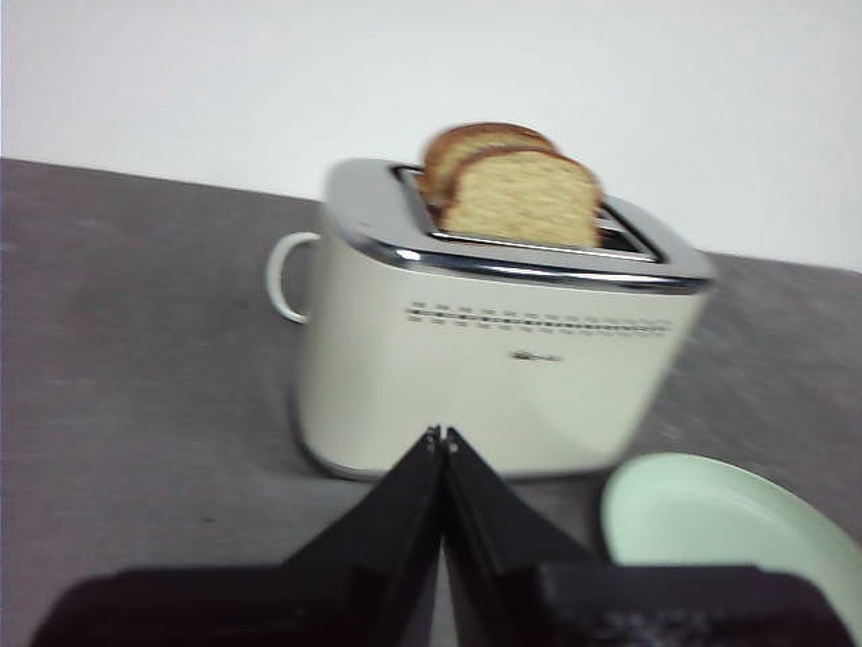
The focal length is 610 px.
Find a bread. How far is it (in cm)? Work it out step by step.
Pixel: (531, 194)
Opposite edges: (453, 184), (598, 202)
Size in the image = sqrt((598 - 453)^2 + (202 - 184)^2) = 146 px
True size: about 9.3 cm
Depth = focal length * true size / size in the image = 610 * 9.3 / 146 = 38.9 cm
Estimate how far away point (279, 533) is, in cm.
36.8
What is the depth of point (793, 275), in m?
0.996
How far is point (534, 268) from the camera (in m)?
0.334
